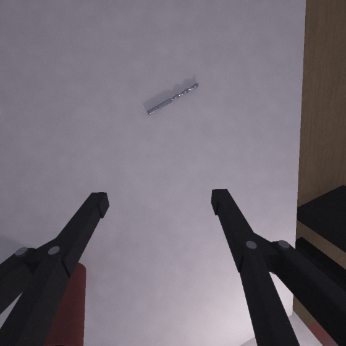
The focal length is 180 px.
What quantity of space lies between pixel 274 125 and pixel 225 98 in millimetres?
104

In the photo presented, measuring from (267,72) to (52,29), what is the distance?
0.845ft

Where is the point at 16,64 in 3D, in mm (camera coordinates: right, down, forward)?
(-150, -104, 171)

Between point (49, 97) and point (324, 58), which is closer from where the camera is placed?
point (49, 97)

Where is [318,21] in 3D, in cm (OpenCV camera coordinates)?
(91.6, -95.5, 112.4)

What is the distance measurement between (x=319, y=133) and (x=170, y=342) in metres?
1.78

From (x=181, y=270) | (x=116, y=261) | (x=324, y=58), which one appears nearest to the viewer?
(x=116, y=261)

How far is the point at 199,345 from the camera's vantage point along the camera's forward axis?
1.632ft

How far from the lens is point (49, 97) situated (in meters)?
0.19

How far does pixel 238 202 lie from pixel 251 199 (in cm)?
2.9

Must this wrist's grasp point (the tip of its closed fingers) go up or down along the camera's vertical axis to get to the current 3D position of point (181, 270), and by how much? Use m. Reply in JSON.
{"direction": "down", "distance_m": 0.175}

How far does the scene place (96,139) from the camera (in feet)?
0.71

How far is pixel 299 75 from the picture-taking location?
264mm

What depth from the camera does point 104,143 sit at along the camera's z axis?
0.725 feet

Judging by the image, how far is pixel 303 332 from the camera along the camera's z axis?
0.56m

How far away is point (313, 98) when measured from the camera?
1.34m

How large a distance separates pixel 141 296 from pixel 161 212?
193 millimetres

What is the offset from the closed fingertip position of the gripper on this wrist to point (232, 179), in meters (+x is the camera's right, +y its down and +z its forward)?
(0.111, -0.007, 0.169)

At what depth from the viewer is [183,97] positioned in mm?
228

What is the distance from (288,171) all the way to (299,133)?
0.07 meters

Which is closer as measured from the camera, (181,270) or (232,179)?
(232,179)

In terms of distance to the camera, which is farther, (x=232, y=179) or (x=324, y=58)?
(x=324, y=58)

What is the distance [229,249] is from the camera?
1.223 feet

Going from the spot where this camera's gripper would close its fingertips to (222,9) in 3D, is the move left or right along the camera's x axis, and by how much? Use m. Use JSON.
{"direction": "right", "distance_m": 0.066}

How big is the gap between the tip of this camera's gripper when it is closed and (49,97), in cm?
16.4

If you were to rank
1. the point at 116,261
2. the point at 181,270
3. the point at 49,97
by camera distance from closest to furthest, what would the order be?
the point at 49,97
the point at 116,261
the point at 181,270

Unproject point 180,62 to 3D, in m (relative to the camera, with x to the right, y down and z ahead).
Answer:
(0.009, -0.131, 0.211)
